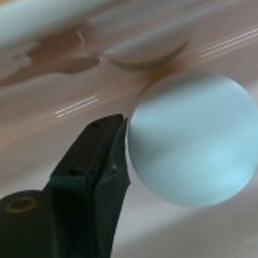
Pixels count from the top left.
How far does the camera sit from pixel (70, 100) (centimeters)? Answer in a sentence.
Pixel (70, 100) lies at roughly 15 centimeters from the camera.

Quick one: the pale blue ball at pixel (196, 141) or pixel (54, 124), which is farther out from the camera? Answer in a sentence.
Comparing pixel (54, 124) with the pale blue ball at pixel (196, 141), the object at greater depth is pixel (54, 124).

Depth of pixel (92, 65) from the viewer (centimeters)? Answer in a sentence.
The distance from the camera to pixel (92, 65) is 15 centimeters.

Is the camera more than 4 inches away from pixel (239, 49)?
yep

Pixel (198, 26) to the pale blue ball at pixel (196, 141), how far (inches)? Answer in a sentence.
The distance of pixel (198, 26) from the pale blue ball at pixel (196, 141) is about 3 inches.

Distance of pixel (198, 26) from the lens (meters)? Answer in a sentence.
Measured from the camera, pixel (198, 26) is 0.14 meters away.

